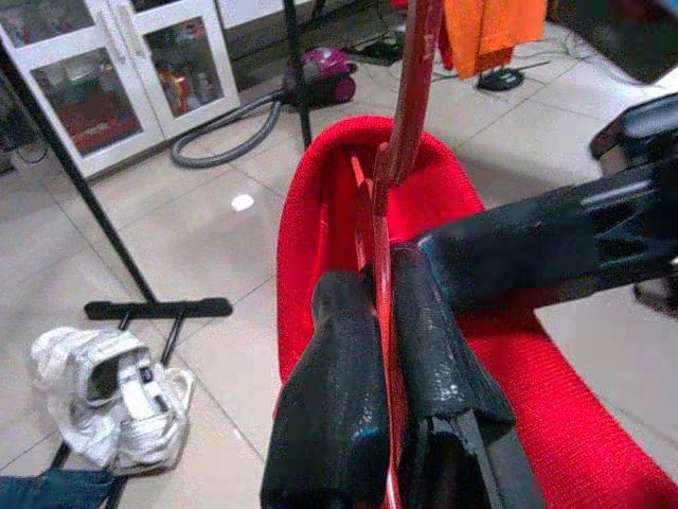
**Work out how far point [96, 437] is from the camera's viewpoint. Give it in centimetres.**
84.1

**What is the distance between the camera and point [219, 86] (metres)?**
1.649

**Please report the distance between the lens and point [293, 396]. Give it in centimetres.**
6.1

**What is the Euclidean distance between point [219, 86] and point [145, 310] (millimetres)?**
978

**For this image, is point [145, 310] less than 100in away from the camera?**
Yes.

